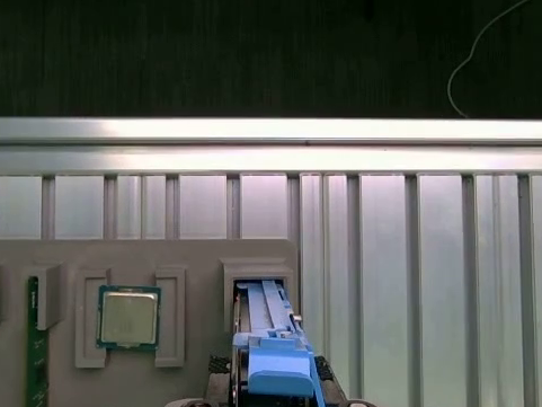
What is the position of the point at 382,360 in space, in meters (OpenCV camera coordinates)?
(0.073, 0.103, 0.301)

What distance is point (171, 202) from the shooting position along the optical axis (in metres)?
0.29

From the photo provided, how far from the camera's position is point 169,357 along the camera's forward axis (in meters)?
0.27

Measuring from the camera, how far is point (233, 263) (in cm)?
27.4

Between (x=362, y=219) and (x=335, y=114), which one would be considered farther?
(x=335, y=114)

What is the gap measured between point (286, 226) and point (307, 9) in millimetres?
960

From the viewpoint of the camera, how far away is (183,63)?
3.518ft

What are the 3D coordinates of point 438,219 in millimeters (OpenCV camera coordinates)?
(112, 10, 306)

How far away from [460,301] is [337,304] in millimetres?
84

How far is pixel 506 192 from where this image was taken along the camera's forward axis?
312mm

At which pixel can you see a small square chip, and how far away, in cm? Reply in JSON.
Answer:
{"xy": [129, 316], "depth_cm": 26.4}

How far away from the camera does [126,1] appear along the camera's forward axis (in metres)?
1.05

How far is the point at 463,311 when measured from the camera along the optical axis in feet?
1.01

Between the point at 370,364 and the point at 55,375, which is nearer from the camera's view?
the point at 55,375

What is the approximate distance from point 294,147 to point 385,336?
138mm

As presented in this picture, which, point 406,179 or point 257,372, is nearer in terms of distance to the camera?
point 257,372

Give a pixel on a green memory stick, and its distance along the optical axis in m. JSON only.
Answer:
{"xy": [34, 359], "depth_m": 0.252}

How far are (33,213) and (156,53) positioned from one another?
88.4 centimetres

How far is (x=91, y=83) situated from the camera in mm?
1050
